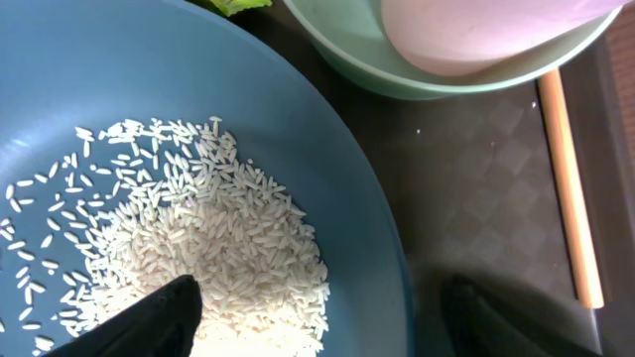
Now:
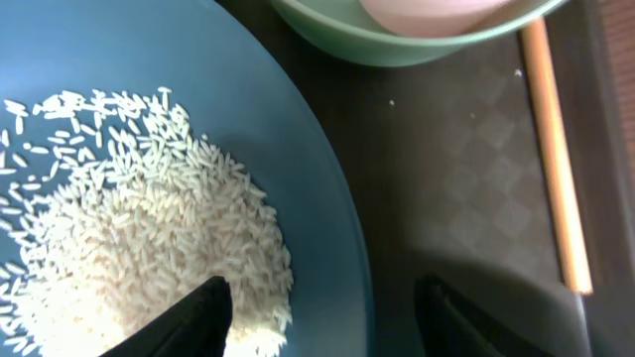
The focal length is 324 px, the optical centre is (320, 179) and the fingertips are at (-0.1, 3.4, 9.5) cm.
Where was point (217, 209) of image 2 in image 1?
[263, 227]
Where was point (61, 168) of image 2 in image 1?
[121, 187]
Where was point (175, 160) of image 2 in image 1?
[223, 181]
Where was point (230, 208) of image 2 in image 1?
[274, 226]
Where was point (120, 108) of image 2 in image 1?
[175, 134]
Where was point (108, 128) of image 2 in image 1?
[164, 152]
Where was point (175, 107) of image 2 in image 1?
[224, 134]
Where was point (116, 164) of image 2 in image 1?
[170, 184]
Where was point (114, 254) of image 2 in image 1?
[172, 266]
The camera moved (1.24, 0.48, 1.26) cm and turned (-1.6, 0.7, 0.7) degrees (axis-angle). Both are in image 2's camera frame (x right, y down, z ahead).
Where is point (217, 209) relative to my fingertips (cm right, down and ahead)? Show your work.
Match in image 1: (263, 227)
Lens distortion: small
Corrected for the turn = (263, 227) rotated by (1.6, -0.7, -0.7) degrees = (260, 219)
Parallax in x = 260 - 217 = 43 px
Pixels from centre = 260 - 320 = -60 px
Depth = (focal length * move right - pixels from centre * move ahead) / parallax = (324 * 1.24 - (-60) * 1.26) / 43 = (401.76 - (-75.6)) / 43 = 477.36 / 43 = 11.1 cm
Right of the camera = (x - centre x) * depth / focal length = (217 - 320) * 11.1 / 324 = -3.5 cm
Down from the camera = (y - centre y) * depth / focal length = (209 - 179) * 11.1 / 324 = 1.0 cm
Offset = (right, down, depth) - fingertips = (-3.5, 1.0, 11.1) - (-0.1, 3.4, 9.5) = (-3.4, -2.4, 1.6) cm
Would closing now pinch that exact spot? no
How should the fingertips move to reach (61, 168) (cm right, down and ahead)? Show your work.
Match in image 1: (121, 187)
Lens distortion: small
Corrected for the turn = (121, 187) rotated by (1.6, -0.7, -0.7) degrees = (116, 180)
Parallax in x = 116 - 61 = 55 px
Pixels from centre = 116 - 320 = -204 px
Depth = (focal length * move right - pixels from centre * move ahead) / parallax = (324 * 1.24 - (-204) * 1.26) / 55 = (401.76 - (-257.04)) / 55 = 658.8 / 55 = 12.0 cm
Right of the camera ~ -9.8 cm
Down from the camera ~ -0.4 cm
Offset = (right, down, depth) - fingertips = (-9.8, -0.4, 12.0) - (-0.1, 3.4, 9.5) = (-9.7, -3.8, 2.5) cm
Would closing now pinch that exact spot? no
